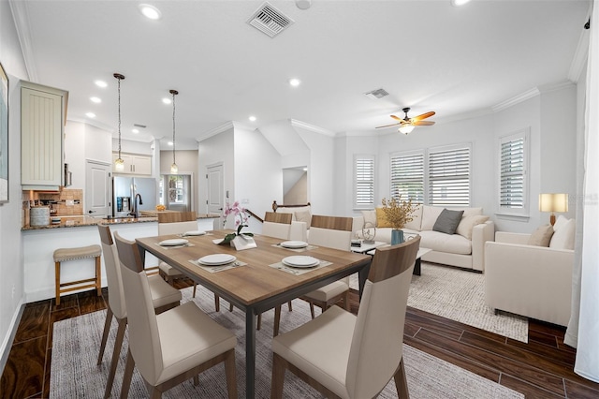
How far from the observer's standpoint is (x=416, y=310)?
2.61 metres

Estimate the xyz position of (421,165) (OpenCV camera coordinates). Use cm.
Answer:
(279, -78, 564)

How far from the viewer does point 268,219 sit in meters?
2.85

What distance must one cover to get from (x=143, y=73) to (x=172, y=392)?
3.44 m

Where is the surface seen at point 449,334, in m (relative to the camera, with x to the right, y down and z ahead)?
(1.31, 1.18, 2.15)

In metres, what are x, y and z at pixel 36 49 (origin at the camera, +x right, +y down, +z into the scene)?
(-2.77, -1.59, 2.61)

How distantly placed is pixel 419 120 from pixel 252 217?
155 inches

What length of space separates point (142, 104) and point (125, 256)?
4147mm

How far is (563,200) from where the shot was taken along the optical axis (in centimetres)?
289

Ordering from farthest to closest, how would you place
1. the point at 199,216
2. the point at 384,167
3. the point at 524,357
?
the point at 384,167 → the point at 199,216 → the point at 524,357

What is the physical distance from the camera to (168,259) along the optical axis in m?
1.64

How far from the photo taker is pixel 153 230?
142 inches

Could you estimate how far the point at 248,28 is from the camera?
2320 mm

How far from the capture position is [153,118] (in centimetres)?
500

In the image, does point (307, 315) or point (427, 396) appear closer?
point (427, 396)

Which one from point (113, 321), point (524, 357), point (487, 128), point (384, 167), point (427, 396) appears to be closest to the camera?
point (427, 396)

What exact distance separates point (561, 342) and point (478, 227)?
7.06 ft

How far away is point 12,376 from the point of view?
1.65m

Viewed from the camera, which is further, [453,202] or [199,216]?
[453,202]

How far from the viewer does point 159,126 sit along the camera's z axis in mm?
5617

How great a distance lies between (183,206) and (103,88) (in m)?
4.99

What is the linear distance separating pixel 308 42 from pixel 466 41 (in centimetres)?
164
